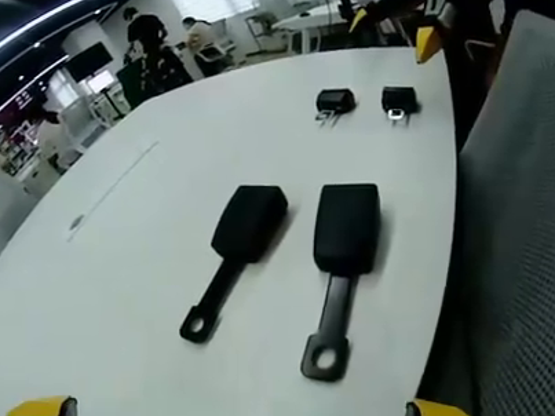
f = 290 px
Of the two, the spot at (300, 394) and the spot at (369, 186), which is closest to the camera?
the spot at (300, 394)
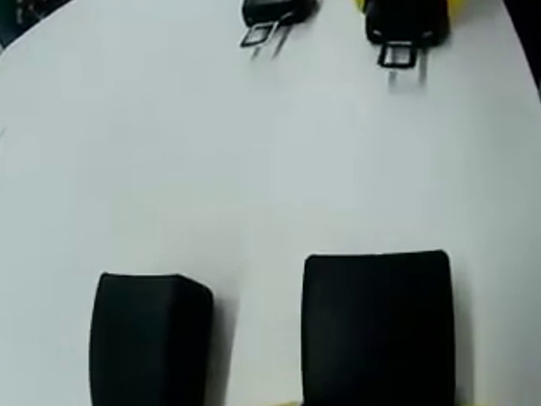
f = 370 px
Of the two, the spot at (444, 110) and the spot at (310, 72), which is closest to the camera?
the spot at (444, 110)
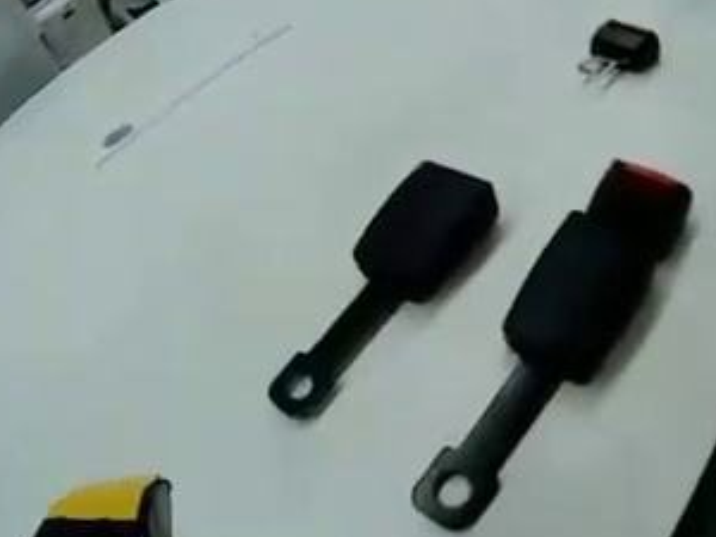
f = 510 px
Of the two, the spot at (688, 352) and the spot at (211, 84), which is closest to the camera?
the spot at (688, 352)
